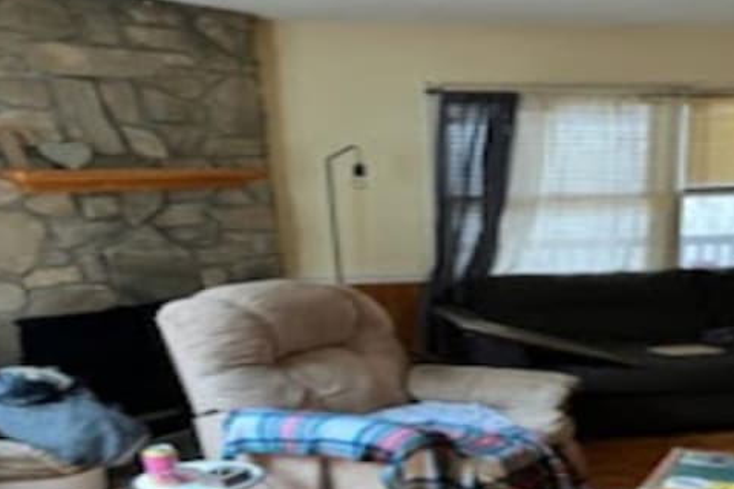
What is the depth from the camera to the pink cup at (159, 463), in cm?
275.0
